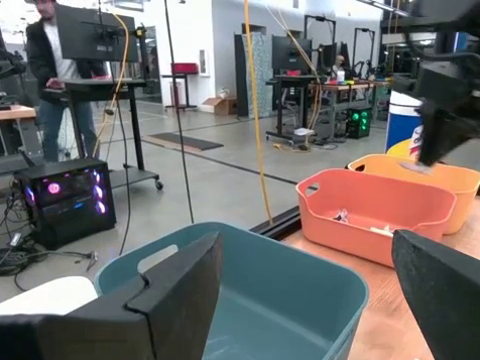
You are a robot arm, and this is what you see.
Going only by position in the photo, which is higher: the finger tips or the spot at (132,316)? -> In the photo, the finger tips appear higher than the spot at (132,316).
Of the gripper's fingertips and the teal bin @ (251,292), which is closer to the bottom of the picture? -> The teal bin @ (251,292) is nearer the bottom of the picture than the gripper's fingertips.
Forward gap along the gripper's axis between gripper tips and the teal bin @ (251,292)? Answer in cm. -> It's 18.8 centimetres.
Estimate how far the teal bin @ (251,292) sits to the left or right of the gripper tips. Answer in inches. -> 1.4 inches to the left to line up with the teal bin @ (251,292).
